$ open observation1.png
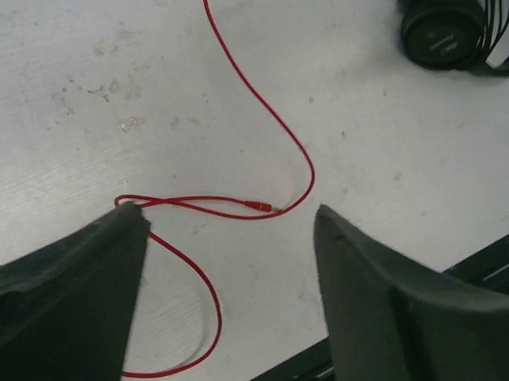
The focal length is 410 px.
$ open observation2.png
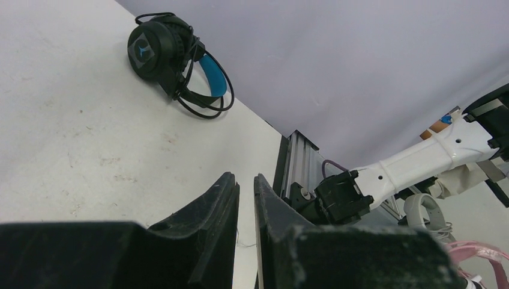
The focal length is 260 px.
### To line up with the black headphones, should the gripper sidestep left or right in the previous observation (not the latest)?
Right.

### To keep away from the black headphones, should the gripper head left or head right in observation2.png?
Right.

